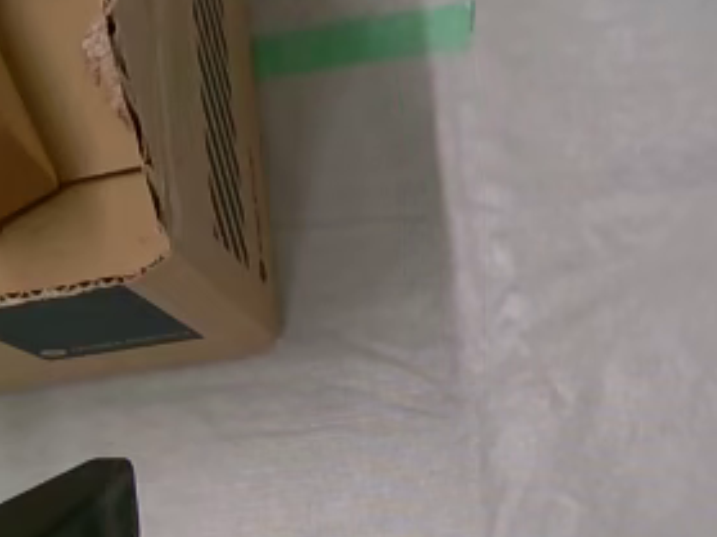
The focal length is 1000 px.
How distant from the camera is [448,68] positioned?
0.375m

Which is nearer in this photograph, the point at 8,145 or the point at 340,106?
the point at 8,145

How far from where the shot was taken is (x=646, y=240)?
1.128 ft

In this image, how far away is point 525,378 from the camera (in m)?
0.335

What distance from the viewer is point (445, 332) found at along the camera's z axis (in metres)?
0.345

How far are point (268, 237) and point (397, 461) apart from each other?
92 millimetres

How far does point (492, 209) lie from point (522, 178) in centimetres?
1.6

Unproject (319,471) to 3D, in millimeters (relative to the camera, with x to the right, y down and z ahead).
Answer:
(-13, 70, 338)

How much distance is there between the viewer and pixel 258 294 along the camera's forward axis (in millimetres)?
332

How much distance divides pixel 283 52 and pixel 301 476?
6.32 inches

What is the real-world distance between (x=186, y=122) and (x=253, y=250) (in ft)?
0.249

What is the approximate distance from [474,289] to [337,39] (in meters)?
0.112

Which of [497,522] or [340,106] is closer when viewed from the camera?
[497,522]

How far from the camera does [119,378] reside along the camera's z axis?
360 millimetres

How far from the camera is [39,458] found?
1.171 feet

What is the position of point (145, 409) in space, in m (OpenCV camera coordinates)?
(-0.075, 0.050, 0.355)

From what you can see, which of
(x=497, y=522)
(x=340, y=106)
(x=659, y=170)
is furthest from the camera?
(x=340, y=106)

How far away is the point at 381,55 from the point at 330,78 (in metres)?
0.021

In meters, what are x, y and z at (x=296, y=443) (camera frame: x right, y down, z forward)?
(-0.021, 0.060, 0.342)

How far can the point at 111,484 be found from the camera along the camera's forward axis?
99 millimetres

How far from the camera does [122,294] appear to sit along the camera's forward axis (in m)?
0.266

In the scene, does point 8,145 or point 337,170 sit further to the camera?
point 337,170

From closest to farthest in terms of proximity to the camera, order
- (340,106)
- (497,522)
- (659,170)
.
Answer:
(497,522)
(659,170)
(340,106)
